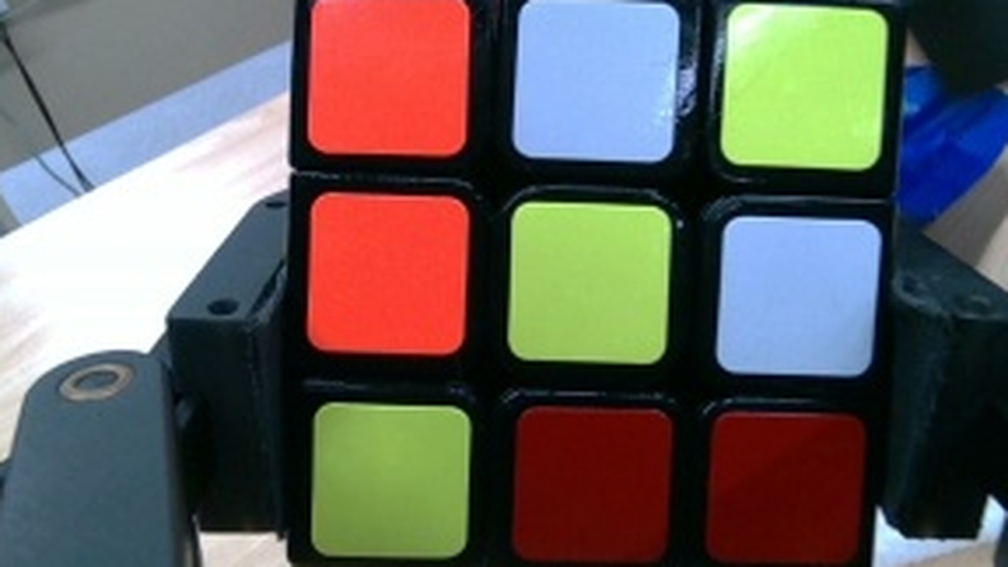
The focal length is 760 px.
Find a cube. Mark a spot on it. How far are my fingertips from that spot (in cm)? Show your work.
Where the fingertips would meet: pixel (546, 237), depth ~ 11.2 cm
Cube: pixel (586, 278), depth ~ 7.7 cm
Ahead = object depth - fingertip depth = 7.7 - 11.2 = -3.5 cm
Right of the fingertips ~ 0.1 cm
Down from the fingertips ~ 0.4 cm
Total distance = sqrt(ahead**2 + right**2 + down**2) = sqrt((-3.5)**2 + 0.1**2 + 0.4**2) = 3.5 cm
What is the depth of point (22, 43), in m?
1.368
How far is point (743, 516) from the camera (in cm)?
7.7
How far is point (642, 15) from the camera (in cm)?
7.7
